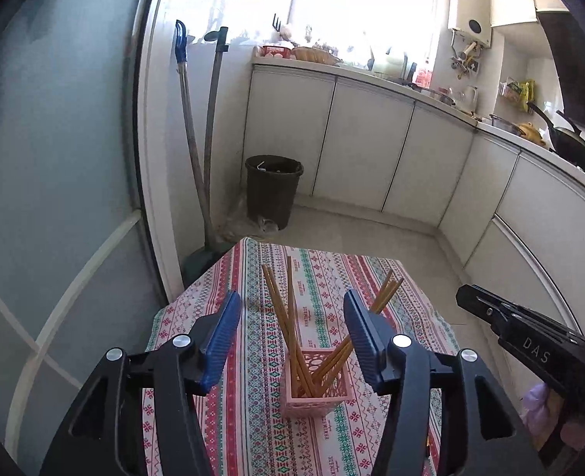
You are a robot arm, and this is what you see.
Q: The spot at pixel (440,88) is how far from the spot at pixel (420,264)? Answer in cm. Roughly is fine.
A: 125 centimeters
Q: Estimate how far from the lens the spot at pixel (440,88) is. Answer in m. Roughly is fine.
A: 1.19 meters
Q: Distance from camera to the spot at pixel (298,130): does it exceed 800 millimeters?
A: Yep
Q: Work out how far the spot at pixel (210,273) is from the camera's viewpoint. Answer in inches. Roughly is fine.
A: 20 inches
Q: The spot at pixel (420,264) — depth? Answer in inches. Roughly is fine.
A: 43 inches
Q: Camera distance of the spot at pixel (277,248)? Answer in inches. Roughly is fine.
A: 23 inches
